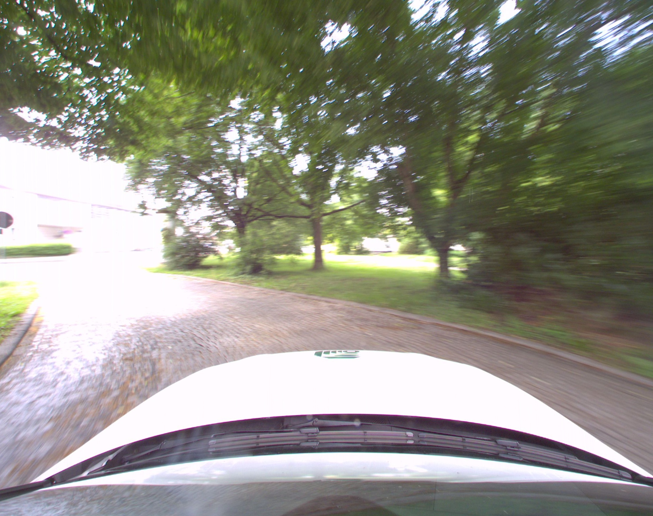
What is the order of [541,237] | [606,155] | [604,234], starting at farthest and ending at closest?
[541,237], [604,234], [606,155]

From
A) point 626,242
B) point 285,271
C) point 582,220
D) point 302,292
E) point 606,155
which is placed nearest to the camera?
point 606,155

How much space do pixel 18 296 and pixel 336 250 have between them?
37.2 meters

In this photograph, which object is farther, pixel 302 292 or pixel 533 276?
pixel 302 292

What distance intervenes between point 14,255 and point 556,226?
40.6 metres

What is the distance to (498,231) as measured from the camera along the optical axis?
5549 mm

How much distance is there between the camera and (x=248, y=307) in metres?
7.02

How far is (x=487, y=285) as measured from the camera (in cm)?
633

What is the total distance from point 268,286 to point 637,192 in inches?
362

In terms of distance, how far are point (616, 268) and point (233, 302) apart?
767 cm

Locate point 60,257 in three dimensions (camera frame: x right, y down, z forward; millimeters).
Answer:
(-30061, -129, 31940)

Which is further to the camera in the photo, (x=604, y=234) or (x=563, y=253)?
(x=563, y=253)

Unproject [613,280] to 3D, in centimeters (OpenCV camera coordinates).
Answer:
(409, 32, 388)

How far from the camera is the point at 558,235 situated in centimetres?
452

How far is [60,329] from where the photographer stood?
5.56 metres

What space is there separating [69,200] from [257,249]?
41864 millimetres

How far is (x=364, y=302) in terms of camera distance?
692cm

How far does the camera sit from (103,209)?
148 feet

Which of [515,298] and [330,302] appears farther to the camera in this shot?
[330,302]

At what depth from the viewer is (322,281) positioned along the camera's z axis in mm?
10345

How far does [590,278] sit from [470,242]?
220cm

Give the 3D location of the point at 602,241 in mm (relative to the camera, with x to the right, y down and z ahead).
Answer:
(4252, -253, 4160)

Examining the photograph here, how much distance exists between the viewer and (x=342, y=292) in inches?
327
